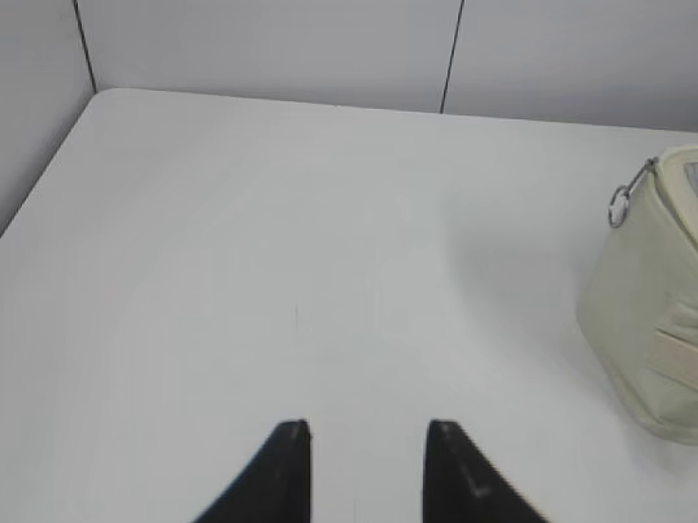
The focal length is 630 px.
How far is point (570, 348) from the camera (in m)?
0.425
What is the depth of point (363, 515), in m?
0.330
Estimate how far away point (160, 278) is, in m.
0.437
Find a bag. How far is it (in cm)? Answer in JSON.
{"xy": [677, 326], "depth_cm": 33.0}
